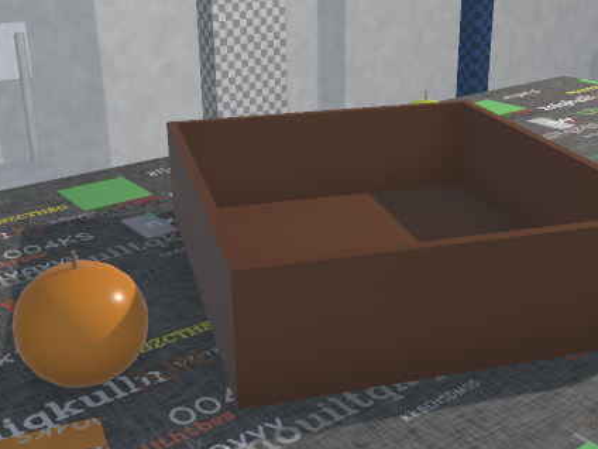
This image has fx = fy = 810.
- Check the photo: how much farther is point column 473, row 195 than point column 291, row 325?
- Looks like 308 mm.
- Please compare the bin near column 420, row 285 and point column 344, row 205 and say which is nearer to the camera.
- That's the bin near column 420, row 285.
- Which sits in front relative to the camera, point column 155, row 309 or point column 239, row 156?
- Point column 155, row 309 is nearer.
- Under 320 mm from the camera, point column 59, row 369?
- Nope
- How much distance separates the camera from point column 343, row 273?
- Its depth is about 414 mm.
